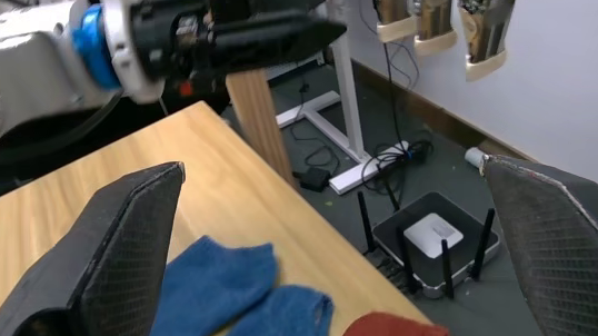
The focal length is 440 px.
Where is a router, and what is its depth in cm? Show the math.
Pixel: (430, 234)
Opposite edges: (368, 245), (499, 245)
Size in the image = 499 - 368 = 131 px
True size ≈ 29.3 cm
Distance from the camera = focal length * true size / size in the image = 440 * 29.3 / 131 = 98.4 cm
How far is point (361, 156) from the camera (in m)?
1.32
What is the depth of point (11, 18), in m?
0.23
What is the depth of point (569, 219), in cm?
7.3
